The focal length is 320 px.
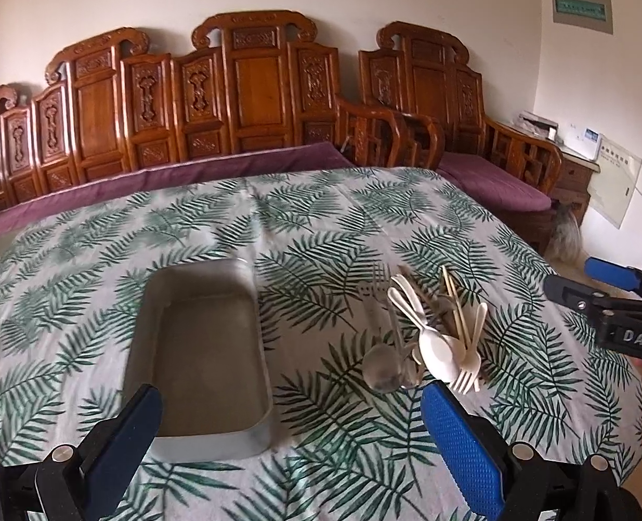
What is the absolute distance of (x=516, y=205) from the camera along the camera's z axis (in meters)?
1.016

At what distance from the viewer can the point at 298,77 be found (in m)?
1.198

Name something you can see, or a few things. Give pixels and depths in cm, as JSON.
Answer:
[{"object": "empty grey rectangular tray", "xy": [199, 358], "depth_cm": 29.8}]

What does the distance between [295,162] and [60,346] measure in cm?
98.2

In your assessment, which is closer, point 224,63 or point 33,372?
point 33,372

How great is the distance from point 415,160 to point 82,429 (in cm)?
108.6

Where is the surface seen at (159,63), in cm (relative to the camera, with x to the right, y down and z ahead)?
(-63.6, -84.8, 102.1)

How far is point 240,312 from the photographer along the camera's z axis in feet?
1.148

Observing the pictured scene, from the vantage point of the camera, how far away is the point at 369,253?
46.8cm

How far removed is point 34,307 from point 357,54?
1492 millimetres

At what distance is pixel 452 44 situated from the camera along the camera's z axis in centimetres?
125.4

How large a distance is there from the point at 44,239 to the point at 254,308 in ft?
1.769

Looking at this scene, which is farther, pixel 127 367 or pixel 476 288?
pixel 476 288

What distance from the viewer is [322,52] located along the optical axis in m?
1.176

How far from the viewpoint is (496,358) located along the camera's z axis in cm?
31.4

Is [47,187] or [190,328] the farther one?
[47,187]

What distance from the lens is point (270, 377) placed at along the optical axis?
287mm

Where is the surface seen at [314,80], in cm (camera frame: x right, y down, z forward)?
(-1.0, -77.6, 122.3)
